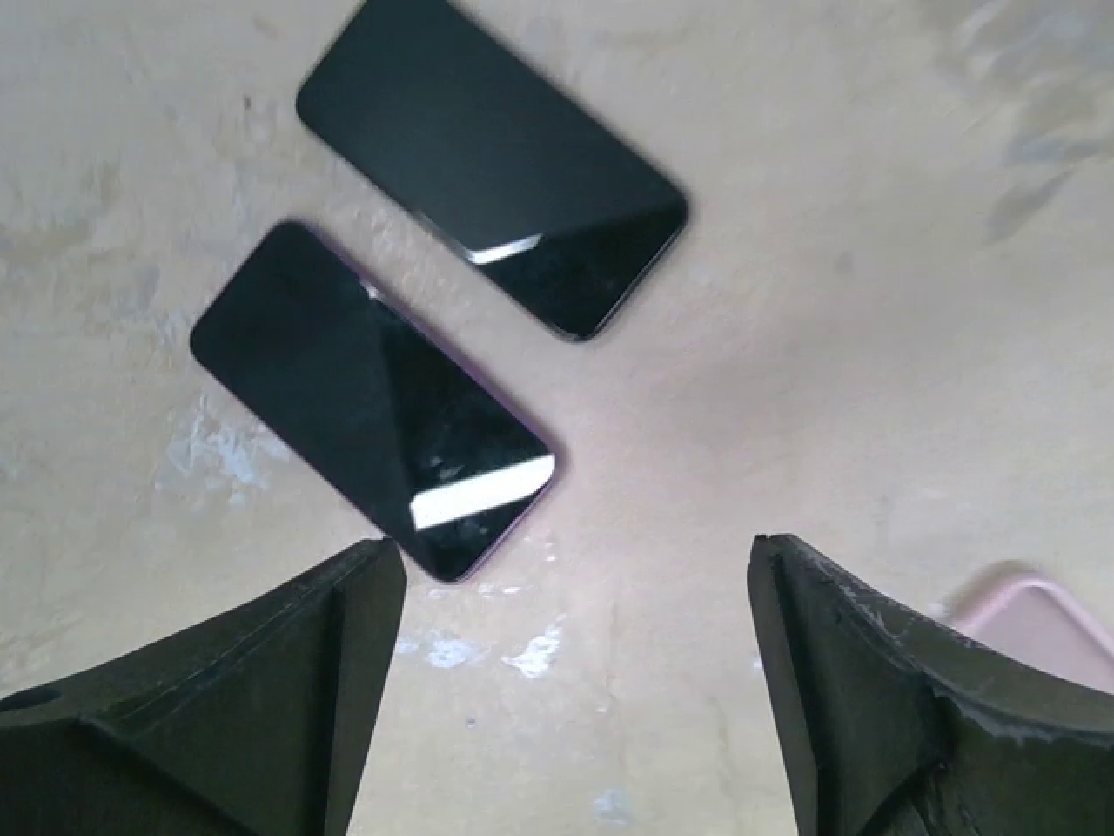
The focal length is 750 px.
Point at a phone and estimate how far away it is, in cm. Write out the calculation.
Location: (512, 175)
Edges: (431, 230), (550, 84)
Span in pixels = √((550 − 431)² + (230 − 84)²) = 188 px
Actual span ≈ 6.9 cm
Distance = focal length × actual span / span in pixels = 750 × 6.9 / 188 = 27.5 cm
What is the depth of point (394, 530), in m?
0.293
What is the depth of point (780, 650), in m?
0.130
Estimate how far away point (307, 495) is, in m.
0.299
